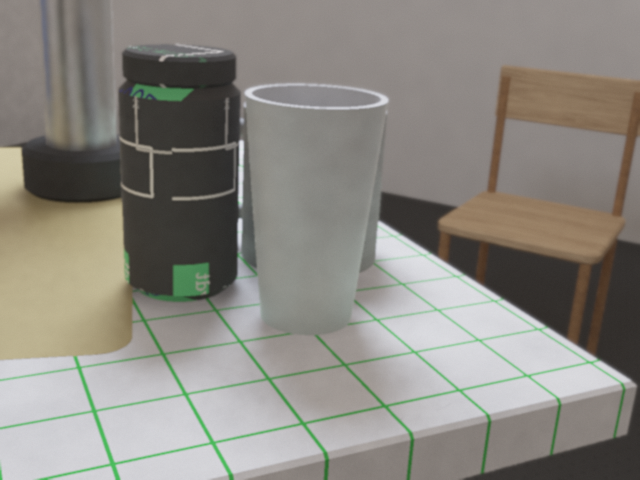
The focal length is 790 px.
### What depth would a depth sensor at the camera report for the jar at 179,170?
Maybe 38.7cm.

### In this picture, how far from the camera is the cup at 311,199?
35.8cm or so.

### what is distance of the surface at 287,238 to the camera
36.9cm, roughly.

### Depth reading at the surface at 247,210?
Its depth is about 46.6cm.

### what depth is the surface at 561,242 at
Close to 204.7cm.

### What is the Euclidean distance between the cup at 311,199 and the jar at 179,170?
Close to 7.3cm.

### Length of the straight line joining the surface at 271,219 and the surface at 287,238?
Roughly 1.2cm in a straight line.

